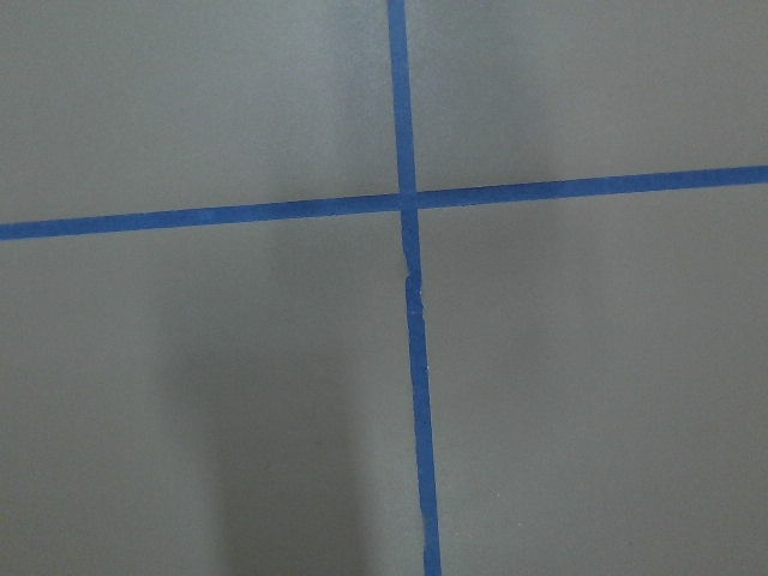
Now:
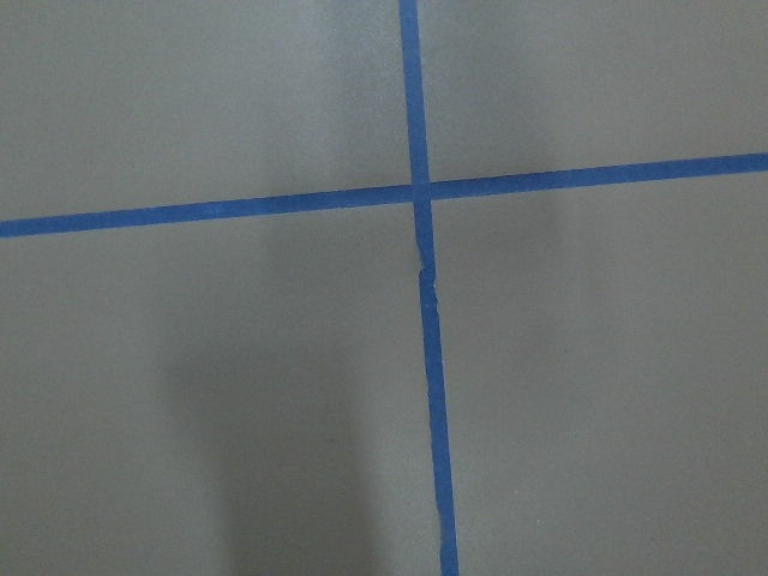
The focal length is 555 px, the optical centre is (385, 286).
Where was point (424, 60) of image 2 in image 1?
[412, 73]
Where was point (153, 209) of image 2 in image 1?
[146, 214]
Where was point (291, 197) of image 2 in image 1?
[281, 204]
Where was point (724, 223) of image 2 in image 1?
[703, 235]
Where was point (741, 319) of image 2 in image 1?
[719, 329]
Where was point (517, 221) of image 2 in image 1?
[502, 230]
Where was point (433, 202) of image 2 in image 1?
[420, 211]
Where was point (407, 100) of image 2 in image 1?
[396, 111]
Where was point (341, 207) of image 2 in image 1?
[330, 214]
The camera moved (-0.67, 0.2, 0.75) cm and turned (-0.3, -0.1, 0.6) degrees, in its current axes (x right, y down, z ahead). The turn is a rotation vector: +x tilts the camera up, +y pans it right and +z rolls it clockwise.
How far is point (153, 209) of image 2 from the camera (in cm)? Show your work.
Match in image 1: (146, 214)
Lens distortion: small
Without the rotation = (146, 214) rotated by (0.3, 0.1, -0.6) degrees = (146, 214)
Shift in x = 146 - 153 = -7 px, too small to triangulate
Depth by eye: about 32.7 cm
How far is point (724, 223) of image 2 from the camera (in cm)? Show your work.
Match in image 1: (703, 235)
Lens distortion: small
Without the rotation = (703, 235) rotated by (0.3, 0.1, -0.6) degrees = (704, 229)
Shift in x = 704 - 724 = -20 px
Pixels from centre = 704 - 385 = 319 px
Depth = (focal length * move right - pixels from centre * move ahead) / shift = (555 * (-0.67) - 319 * 0.75) / (-20) = (-371.85 - 239.25) / (-20) = -611.1 / (-20) = 30.6 cm
